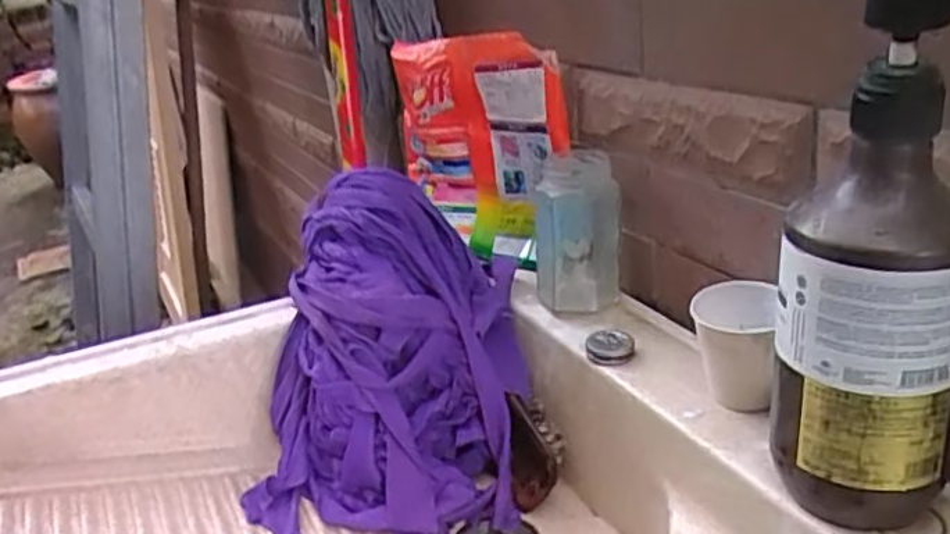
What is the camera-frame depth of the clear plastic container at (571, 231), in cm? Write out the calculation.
Opposite edges: (577, 148), (577, 313)
Real size across the view ≈ 12.7 cm
Apparent size = 313 - 148 = 165 px
Focal length ≈ 820 px
Depth = focal length · real size / apparent size = 820 · 12.7 / 165 = 63.1 cm
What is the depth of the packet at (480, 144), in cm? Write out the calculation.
Opposite edges: (483, 33), (483, 258)
Real size across the view ≈ 19.3 cm
Apparent size = 258 - 33 = 225 px
Depth = focal length · real size / apparent size = 820 · 19.3 / 225 = 70.3 cm
